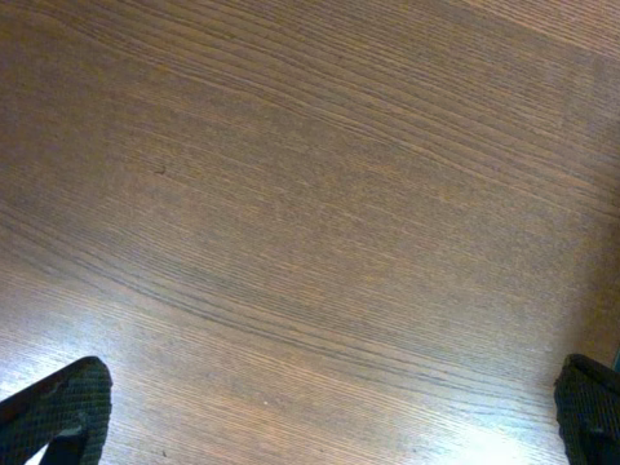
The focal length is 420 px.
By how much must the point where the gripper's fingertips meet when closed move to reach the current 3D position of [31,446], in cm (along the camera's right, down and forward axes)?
(-5.1, -0.1, -2.6)

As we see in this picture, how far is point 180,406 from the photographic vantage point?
33.5cm

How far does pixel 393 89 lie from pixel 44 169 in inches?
10.09

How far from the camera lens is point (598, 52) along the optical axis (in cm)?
26.6

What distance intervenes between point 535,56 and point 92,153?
1.041 ft

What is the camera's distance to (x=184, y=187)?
0.31 m

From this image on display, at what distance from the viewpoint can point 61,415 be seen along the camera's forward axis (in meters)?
0.08

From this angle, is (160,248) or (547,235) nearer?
(547,235)

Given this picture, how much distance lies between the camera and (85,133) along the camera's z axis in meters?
0.31

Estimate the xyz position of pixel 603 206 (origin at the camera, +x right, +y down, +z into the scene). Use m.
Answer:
(0.209, -0.019, 0.280)

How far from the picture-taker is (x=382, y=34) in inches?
11.04

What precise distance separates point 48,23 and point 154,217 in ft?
0.49

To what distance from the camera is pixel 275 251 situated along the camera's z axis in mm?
309

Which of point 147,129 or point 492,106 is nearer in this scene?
point 492,106

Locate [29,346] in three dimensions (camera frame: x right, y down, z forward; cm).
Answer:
(-21.5, 8.8, 34.0)

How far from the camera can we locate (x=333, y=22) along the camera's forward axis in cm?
28.3

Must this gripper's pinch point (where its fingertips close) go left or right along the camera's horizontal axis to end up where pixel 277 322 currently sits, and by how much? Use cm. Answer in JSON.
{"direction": "left", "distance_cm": 3.1}

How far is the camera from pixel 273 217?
0.31m

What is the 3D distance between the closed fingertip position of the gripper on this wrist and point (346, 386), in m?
0.24

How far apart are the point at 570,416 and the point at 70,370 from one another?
99mm

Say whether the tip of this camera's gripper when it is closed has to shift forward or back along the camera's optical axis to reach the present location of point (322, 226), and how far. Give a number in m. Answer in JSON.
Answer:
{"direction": "forward", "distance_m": 0.208}

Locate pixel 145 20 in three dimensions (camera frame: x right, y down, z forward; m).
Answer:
(-0.112, -0.146, 0.296)

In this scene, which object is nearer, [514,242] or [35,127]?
[514,242]

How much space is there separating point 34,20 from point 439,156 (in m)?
0.30

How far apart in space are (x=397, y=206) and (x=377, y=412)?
160mm
